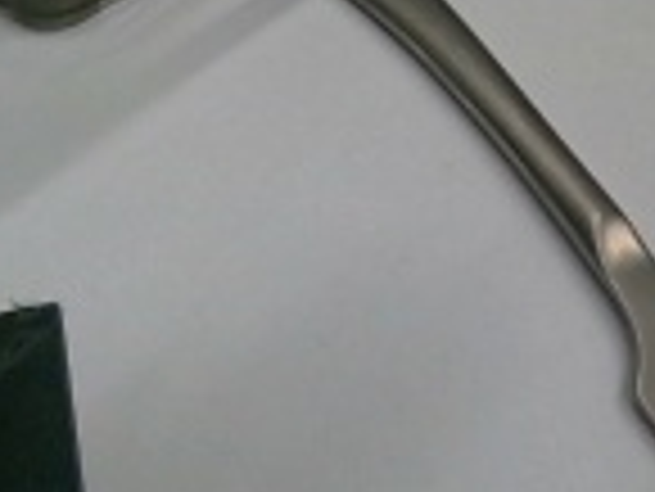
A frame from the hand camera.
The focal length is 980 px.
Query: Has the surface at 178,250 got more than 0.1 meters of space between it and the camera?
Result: Yes.
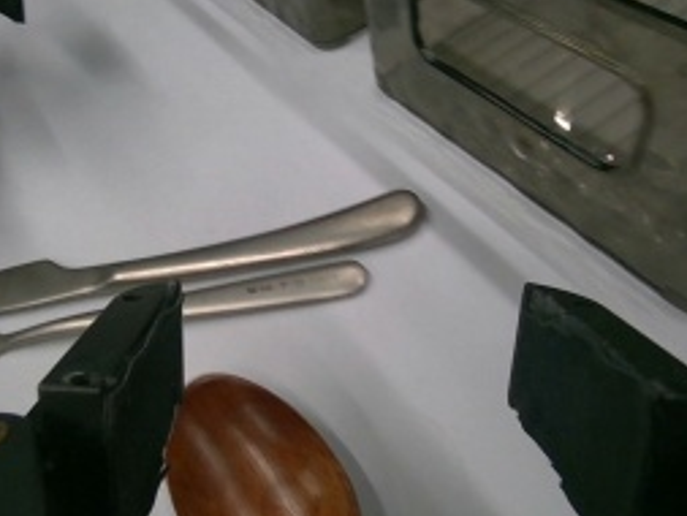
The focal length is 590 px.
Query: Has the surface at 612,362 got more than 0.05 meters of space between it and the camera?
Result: Yes.
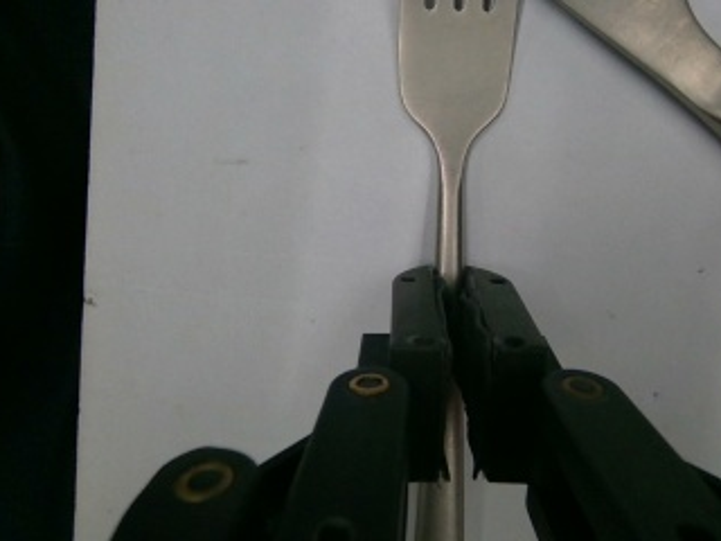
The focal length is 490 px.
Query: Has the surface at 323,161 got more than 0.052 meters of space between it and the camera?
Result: Yes.
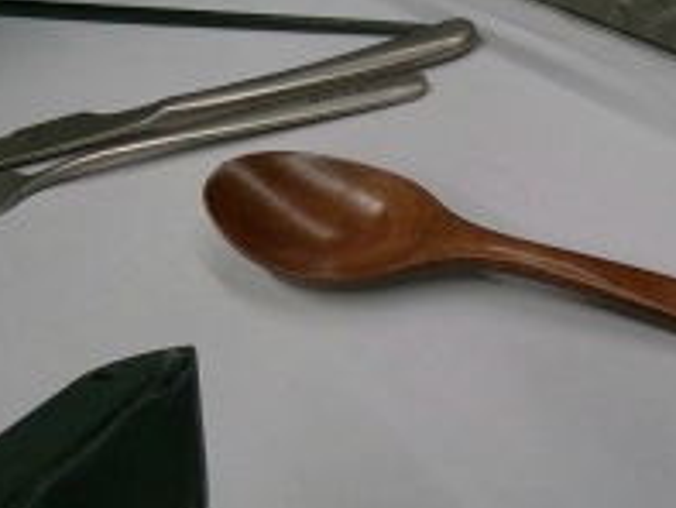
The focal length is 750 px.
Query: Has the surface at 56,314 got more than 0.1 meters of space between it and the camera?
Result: Yes.
